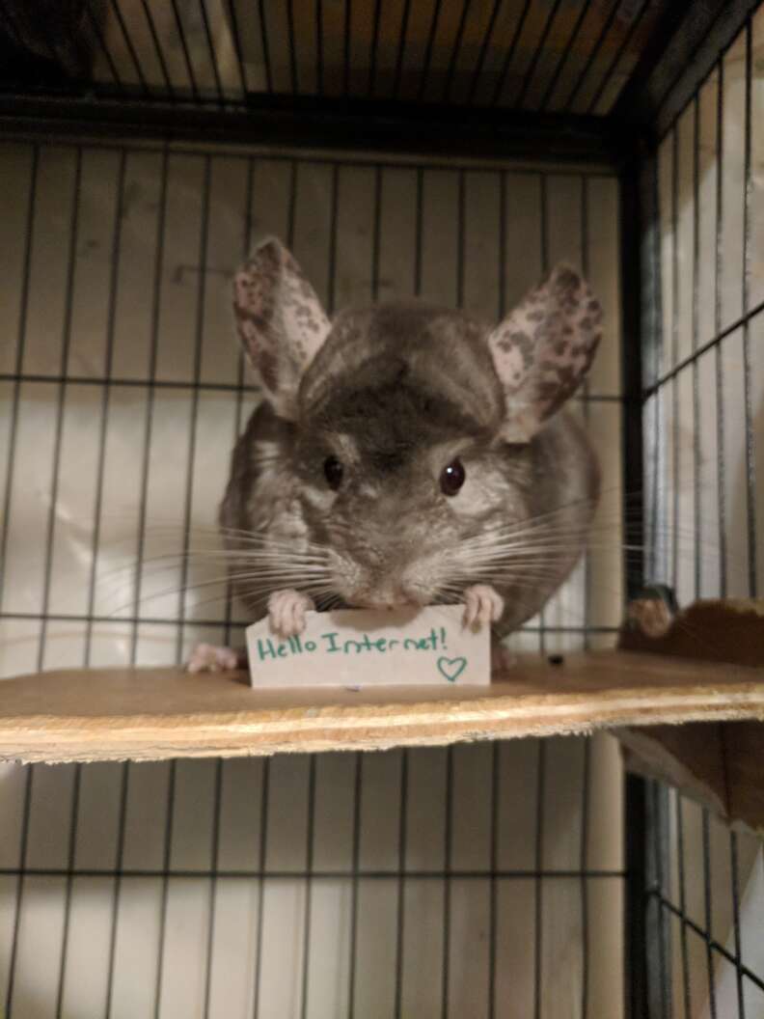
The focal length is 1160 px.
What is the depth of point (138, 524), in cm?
46.1
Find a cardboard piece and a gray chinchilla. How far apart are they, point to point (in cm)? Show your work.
Cardboard piece: pixel (373, 650), depth ≈ 32.2 cm
Gray chinchilla: pixel (407, 454), depth ≈ 33.7 cm
Gap across the image ≈ 5.6 cm
Depth gap = 33.7 - 32.2 = 1.5 cm
Total distance = √(gap across the image² + depth gap²) = √(5.6² + 1.5²) = 5.8 cm
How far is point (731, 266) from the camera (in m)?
0.40
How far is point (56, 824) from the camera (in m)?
0.45
